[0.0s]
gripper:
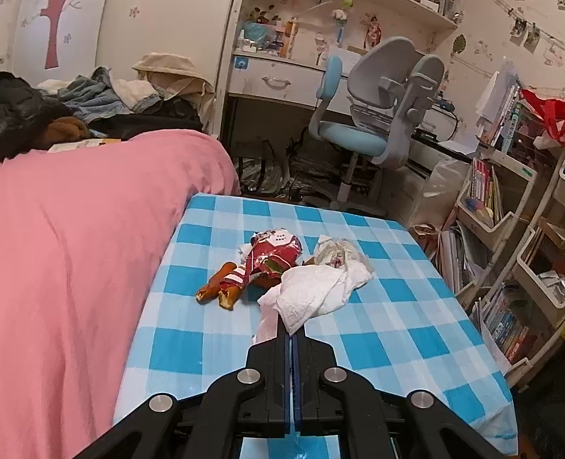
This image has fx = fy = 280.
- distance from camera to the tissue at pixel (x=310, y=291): 118 mm.
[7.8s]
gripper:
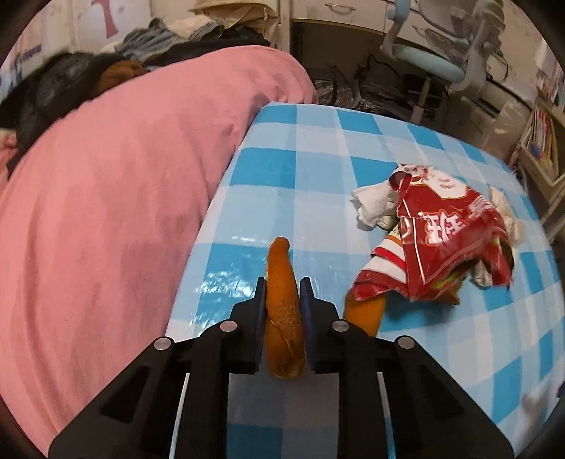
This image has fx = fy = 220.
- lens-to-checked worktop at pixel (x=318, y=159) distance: 201 mm.
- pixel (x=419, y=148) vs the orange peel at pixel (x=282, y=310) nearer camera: The orange peel at pixel (x=282, y=310).
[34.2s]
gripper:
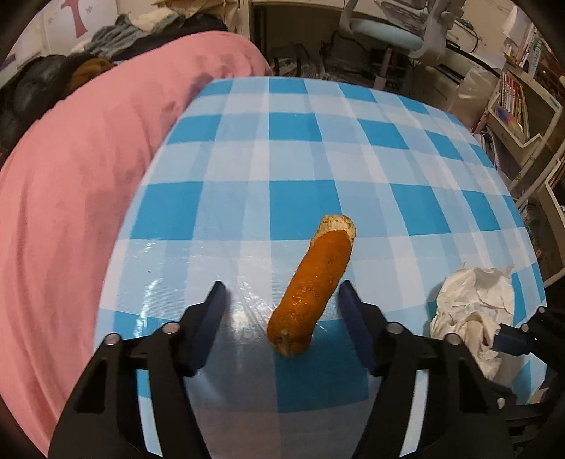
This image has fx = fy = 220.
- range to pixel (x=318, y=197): 171 mm.
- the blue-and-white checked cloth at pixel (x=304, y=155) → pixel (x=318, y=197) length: 51 mm.
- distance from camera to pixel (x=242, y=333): 117 mm.
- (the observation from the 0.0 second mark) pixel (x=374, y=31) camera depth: 1429 mm.
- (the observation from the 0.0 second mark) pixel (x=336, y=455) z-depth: 192 mm.
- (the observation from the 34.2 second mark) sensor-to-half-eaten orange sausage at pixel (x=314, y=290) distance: 111 mm.
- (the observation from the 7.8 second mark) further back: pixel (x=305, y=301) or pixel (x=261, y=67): Pixel (x=261, y=67).
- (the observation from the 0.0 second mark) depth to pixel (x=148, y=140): 672 mm.
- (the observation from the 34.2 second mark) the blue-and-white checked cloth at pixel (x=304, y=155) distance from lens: 196 mm.
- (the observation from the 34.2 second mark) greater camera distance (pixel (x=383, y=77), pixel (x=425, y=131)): Pixel (x=383, y=77).
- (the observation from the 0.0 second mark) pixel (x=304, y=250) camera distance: 481 mm.
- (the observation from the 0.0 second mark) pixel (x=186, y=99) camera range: 1022 mm.
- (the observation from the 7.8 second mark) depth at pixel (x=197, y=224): 156 mm.
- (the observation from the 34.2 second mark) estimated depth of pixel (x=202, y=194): 168 mm.
